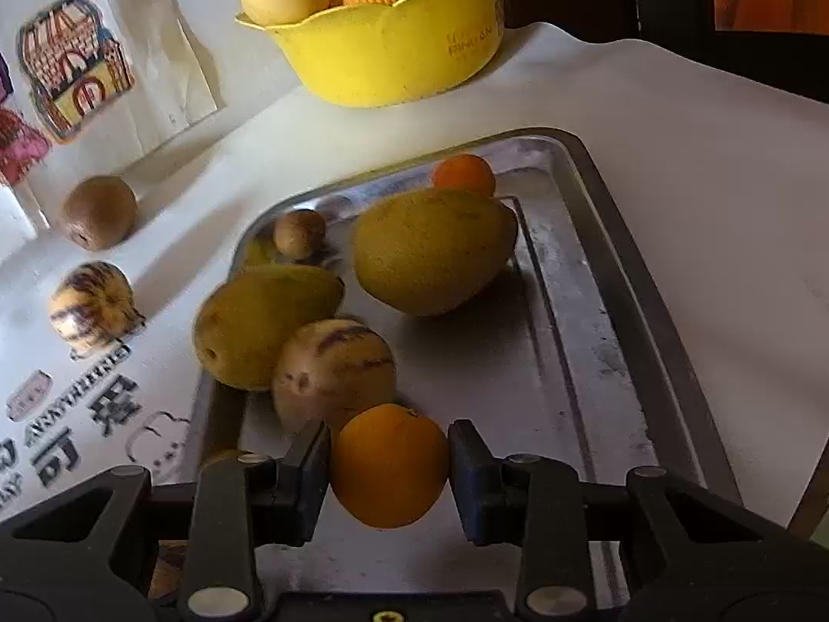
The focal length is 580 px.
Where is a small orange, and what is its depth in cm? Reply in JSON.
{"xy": [388, 464], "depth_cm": 12.6}
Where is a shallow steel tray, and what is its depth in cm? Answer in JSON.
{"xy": [638, 305], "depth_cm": 20.4}
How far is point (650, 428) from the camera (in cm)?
18.2
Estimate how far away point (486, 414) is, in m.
0.213
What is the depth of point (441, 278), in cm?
23.0
